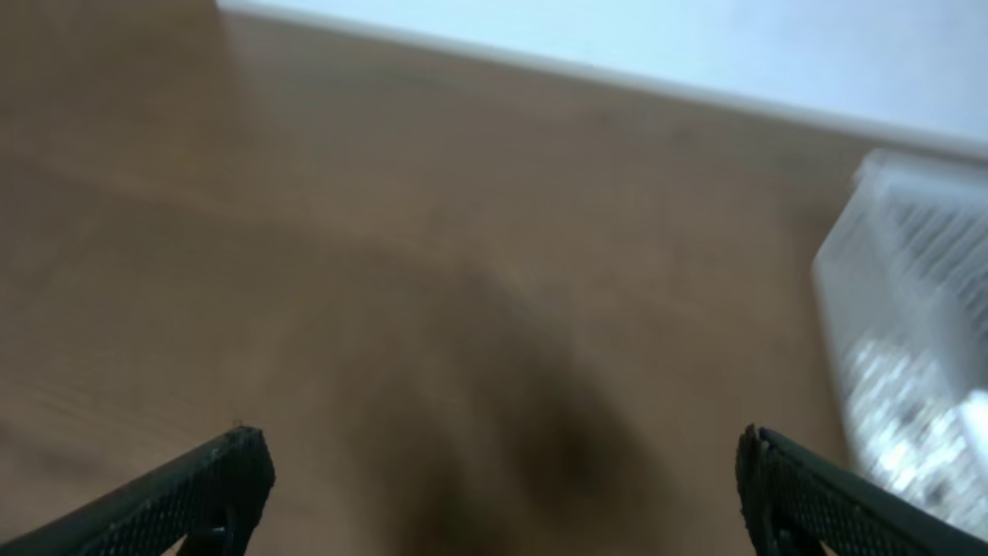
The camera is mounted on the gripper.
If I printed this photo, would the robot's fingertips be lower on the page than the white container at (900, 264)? yes
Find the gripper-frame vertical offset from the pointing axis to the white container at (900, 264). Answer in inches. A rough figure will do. down 2 inches
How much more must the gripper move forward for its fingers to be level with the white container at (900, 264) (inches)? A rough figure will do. 8 inches
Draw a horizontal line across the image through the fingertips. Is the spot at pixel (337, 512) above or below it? below
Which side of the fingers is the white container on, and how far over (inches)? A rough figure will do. right 9 inches
